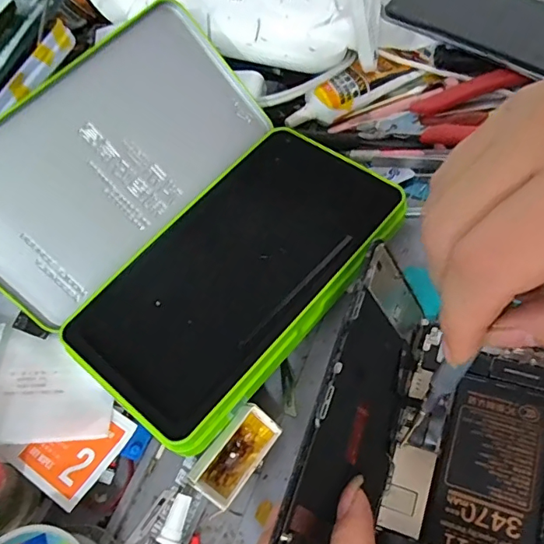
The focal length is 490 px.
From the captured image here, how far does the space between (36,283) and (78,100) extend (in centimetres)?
10.7

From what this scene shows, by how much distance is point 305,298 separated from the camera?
26.3cm

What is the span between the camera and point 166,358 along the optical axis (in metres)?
0.253

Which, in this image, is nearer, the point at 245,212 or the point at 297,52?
the point at 245,212

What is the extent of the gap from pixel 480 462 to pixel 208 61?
281 millimetres

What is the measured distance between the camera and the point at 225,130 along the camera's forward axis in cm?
32.9

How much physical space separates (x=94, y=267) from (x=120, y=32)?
13.9 centimetres

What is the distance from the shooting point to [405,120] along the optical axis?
342 millimetres

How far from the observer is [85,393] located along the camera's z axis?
25.9cm

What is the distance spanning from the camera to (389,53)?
0.386 m

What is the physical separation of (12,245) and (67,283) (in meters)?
0.034

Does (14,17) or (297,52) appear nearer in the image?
(14,17)

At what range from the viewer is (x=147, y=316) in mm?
269

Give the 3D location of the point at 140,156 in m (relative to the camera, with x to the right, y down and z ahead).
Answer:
(-0.079, -0.068, 0.305)

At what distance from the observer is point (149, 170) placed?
1.006 ft

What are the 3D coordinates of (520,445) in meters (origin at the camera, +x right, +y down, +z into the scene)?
(0.114, 0.080, 0.218)

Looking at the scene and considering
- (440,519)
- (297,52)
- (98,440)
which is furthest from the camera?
(297,52)

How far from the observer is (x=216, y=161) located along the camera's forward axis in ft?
1.064

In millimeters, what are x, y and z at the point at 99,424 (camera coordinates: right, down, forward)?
(-89, 79, 247)

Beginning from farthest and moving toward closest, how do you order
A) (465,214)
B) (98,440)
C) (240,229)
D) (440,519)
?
1. (240,229)
2. (98,440)
3. (440,519)
4. (465,214)

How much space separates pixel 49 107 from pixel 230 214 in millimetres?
115

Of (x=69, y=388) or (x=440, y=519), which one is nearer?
(x=440, y=519)

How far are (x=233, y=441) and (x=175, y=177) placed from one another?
0.166m
